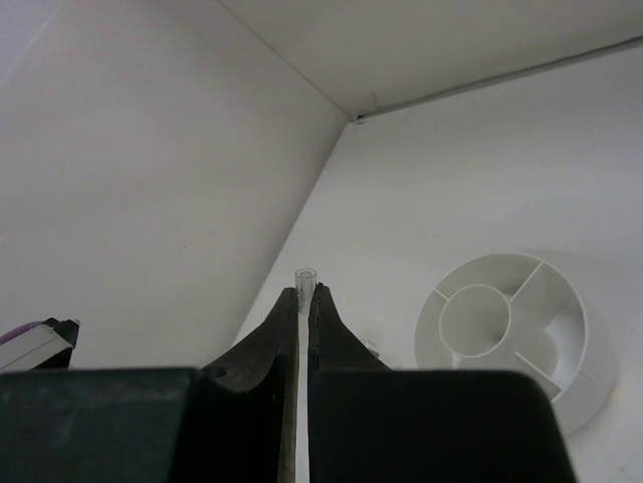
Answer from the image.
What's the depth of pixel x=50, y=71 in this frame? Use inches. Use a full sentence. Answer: The distance from the camera to pixel x=50, y=71 is 25.3 in.
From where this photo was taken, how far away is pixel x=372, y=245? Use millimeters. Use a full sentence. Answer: In camera coordinates, pixel x=372, y=245 has a depth of 640 mm.
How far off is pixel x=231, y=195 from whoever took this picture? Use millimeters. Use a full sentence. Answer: Relative to the camera, pixel x=231, y=195 sits at a depth of 816 mm.
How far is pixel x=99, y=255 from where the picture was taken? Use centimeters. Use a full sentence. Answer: Along the camera's viewing axis, pixel x=99, y=255 is 69.8 cm out.
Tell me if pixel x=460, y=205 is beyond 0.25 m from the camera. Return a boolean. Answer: True
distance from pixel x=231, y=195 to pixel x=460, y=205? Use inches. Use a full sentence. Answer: The distance separating pixel x=231, y=195 and pixel x=460, y=205 is roughly 18.4 in.
